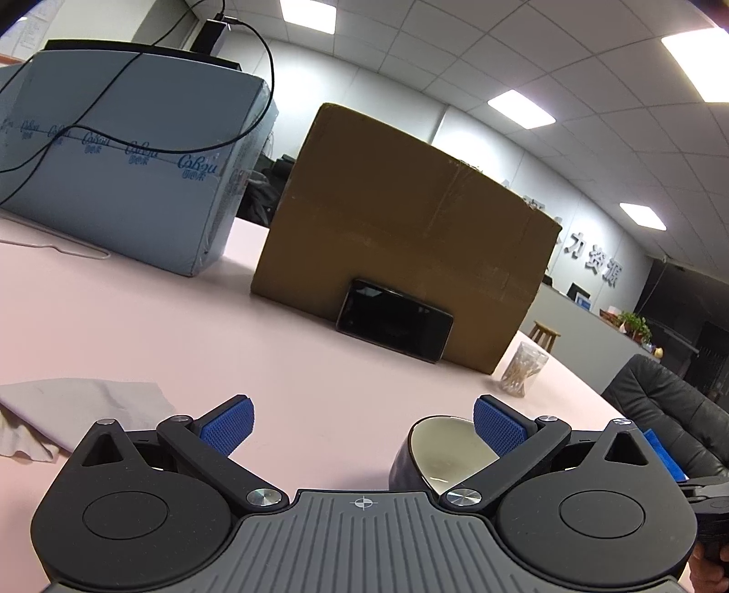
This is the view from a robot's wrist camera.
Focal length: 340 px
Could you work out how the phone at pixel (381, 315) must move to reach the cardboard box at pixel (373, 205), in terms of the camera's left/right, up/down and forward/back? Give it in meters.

left: 0.011, up: 0.151, back: 0.034

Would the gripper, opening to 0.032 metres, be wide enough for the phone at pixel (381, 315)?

no

